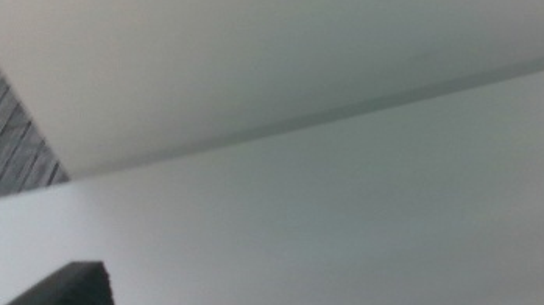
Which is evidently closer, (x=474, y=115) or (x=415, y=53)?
(x=474, y=115)

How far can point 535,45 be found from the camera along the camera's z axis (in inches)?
23.24

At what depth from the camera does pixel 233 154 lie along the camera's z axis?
586mm

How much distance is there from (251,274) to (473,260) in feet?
0.471

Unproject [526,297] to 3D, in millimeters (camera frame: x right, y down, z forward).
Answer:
(142, 82, 387)

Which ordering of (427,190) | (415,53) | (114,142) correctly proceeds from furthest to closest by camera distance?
1. (114,142)
2. (415,53)
3. (427,190)

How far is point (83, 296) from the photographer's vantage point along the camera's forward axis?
11.3cm

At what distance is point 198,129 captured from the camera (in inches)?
25.29

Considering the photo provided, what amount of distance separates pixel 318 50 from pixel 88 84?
0.195m

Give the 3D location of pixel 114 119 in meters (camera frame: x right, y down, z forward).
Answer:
(-0.135, -0.029, 0.635)

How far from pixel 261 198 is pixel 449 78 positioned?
8.24 inches

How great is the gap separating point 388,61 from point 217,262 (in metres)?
0.234

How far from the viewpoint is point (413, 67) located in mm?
604

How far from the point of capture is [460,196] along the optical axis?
466 millimetres

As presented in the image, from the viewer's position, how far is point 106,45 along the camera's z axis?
59.3 centimetres

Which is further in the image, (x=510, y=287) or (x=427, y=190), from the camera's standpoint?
(x=427, y=190)

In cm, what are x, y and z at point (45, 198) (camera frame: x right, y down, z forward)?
(-18.4, 3.7, 61.4)

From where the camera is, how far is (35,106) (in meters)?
0.627

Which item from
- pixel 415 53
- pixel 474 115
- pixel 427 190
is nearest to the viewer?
pixel 427 190

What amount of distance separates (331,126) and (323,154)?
3.7cm

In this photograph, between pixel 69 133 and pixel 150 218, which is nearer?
pixel 150 218

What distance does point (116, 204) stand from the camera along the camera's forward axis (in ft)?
1.894

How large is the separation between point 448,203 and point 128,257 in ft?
0.750
